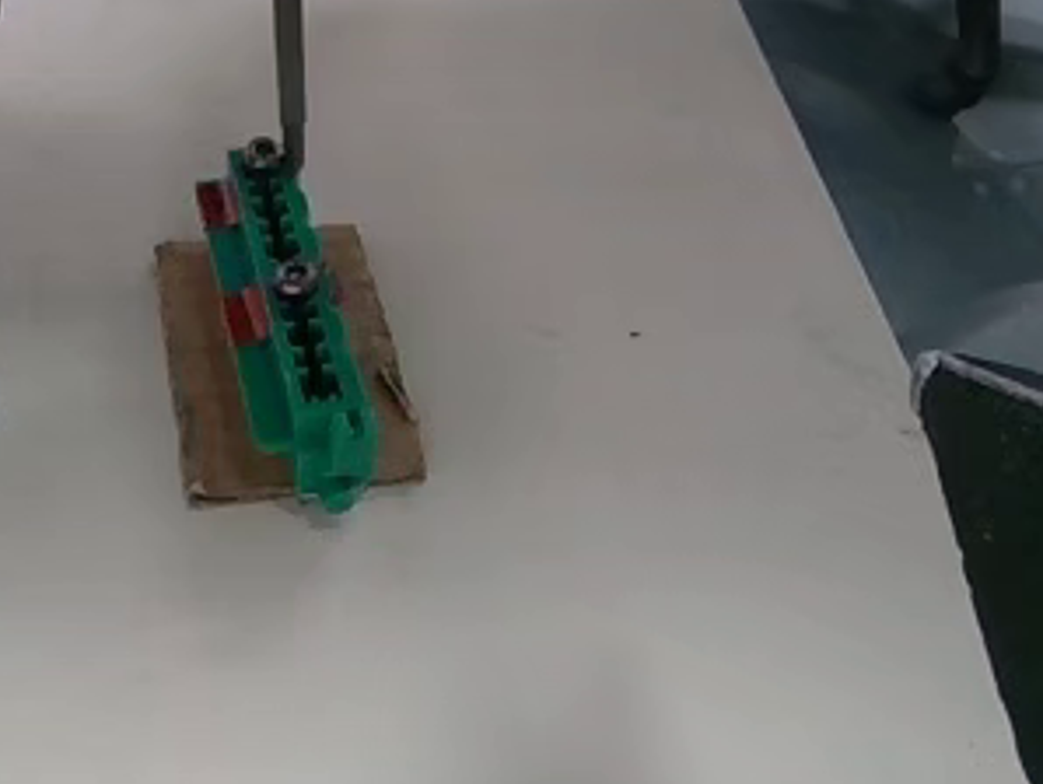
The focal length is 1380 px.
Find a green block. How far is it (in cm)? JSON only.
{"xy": [306, 404], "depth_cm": 14.8}
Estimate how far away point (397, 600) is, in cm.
14.9
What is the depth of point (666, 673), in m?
0.144
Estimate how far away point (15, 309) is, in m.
0.174
